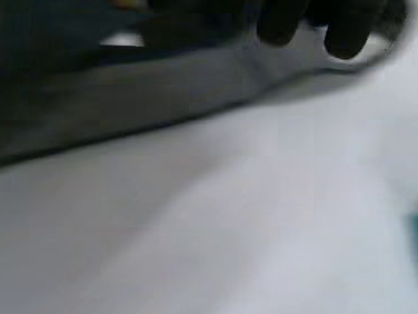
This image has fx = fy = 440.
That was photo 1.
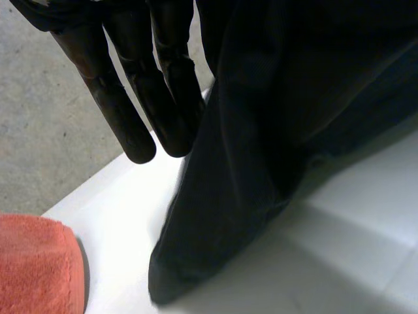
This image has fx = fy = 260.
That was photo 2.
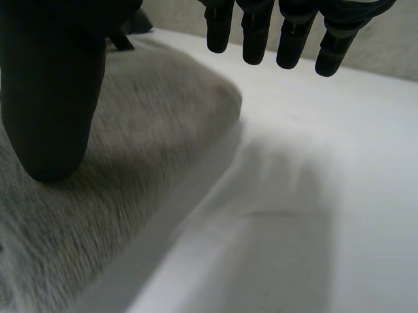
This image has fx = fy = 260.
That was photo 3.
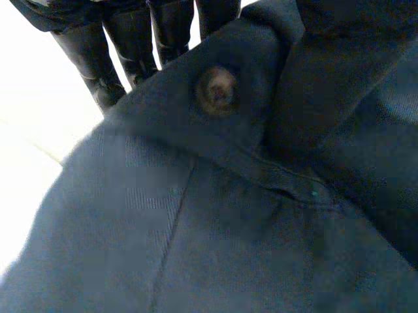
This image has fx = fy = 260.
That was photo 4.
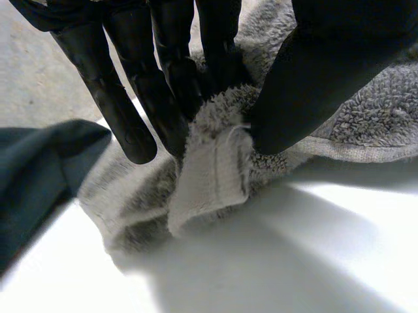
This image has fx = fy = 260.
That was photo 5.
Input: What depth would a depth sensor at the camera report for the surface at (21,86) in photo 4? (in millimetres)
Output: 463 millimetres
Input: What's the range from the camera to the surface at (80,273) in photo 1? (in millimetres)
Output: 193 millimetres
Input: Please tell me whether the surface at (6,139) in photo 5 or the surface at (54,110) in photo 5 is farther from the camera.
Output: the surface at (54,110) in photo 5
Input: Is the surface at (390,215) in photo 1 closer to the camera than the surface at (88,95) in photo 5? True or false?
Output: true
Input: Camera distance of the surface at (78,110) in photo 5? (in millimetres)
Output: 567 millimetres
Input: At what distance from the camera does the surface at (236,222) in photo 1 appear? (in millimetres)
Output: 251 millimetres
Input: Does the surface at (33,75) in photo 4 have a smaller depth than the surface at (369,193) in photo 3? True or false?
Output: false
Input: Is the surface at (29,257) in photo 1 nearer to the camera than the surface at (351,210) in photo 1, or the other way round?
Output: the surface at (29,257) in photo 1
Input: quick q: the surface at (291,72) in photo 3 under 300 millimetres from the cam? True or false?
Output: false
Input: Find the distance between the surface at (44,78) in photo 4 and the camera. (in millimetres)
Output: 465 millimetres
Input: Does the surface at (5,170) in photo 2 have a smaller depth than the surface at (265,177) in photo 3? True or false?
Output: false
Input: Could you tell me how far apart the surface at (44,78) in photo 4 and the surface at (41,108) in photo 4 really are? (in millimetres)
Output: 56 millimetres
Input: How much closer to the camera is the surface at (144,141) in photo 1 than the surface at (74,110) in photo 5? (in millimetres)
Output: 327 millimetres
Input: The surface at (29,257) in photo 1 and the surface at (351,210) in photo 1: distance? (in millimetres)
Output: 213 millimetres
